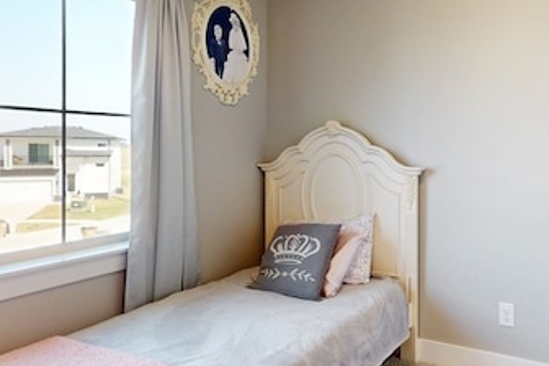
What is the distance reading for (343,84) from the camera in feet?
9.97

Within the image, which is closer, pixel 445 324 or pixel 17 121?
pixel 17 121

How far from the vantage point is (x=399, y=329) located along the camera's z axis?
264 cm

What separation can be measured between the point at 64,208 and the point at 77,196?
0.08 meters

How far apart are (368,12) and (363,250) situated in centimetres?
139

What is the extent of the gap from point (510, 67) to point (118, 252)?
214cm

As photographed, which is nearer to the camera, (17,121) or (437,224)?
(17,121)

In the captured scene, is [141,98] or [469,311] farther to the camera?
[469,311]

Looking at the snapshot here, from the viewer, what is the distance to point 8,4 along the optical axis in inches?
77.8

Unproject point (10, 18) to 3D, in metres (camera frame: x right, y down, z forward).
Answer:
(-1.05, -0.66, 1.99)

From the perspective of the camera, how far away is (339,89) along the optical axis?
306cm

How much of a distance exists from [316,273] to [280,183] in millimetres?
849

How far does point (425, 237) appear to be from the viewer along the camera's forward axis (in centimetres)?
283

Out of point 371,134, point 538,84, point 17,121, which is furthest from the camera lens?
point 371,134

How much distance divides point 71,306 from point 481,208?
2.04 meters

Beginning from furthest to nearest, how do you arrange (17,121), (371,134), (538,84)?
(371,134)
(538,84)
(17,121)

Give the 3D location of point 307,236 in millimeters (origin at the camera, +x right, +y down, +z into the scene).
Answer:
(179, 276, 2700)

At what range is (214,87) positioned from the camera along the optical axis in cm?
286

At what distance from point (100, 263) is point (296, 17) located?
1.93 metres

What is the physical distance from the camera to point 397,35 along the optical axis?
2838 mm

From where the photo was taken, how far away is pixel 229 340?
6.29 ft

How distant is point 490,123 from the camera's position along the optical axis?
261 centimetres

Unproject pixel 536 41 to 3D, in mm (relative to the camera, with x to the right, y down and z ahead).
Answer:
(1317, -712, 2470)
